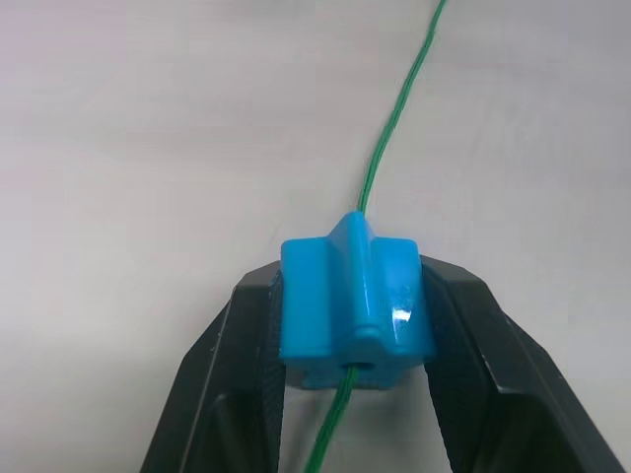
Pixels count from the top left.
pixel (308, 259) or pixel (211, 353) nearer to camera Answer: pixel (211, 353)
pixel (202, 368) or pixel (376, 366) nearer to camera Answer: pixel (202, 368)
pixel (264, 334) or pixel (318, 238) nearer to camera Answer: pixel (264, 334)
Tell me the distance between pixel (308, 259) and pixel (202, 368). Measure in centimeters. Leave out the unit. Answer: 3.4
